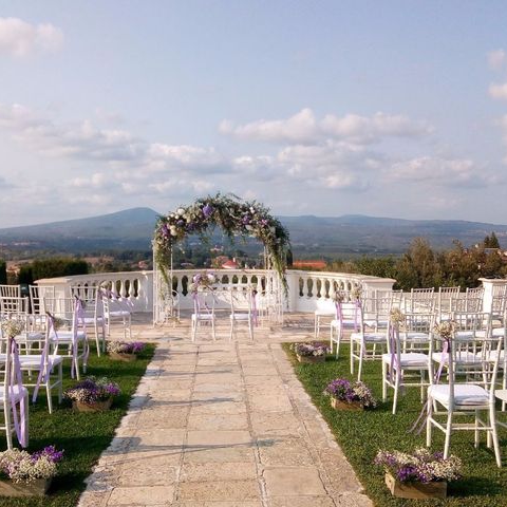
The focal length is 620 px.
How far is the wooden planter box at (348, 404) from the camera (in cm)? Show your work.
Edges: (329, 402), (363, 408)
Real span ≈ 34.5 cm
Span in pixels = √((363 − 329)² + (408 − 402)²) = 35 px
Distance = focal length × real span ÷ span in pixels = 620 × 34.5 ÷ 35 = 611.1 cm
